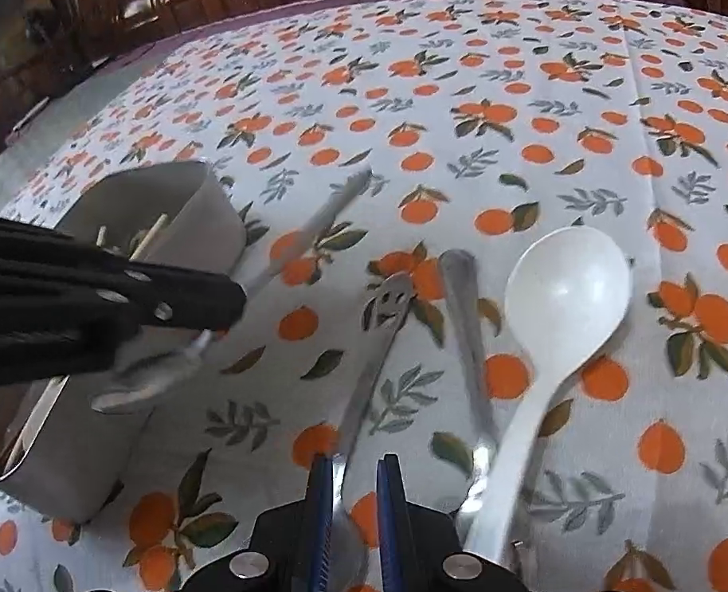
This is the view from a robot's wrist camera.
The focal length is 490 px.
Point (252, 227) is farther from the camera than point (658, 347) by 12.4 centimetres.
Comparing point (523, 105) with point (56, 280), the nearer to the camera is point (56, 280).
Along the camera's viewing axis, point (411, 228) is 26.3 centimetres out.
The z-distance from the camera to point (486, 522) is 12.9 centimetres.
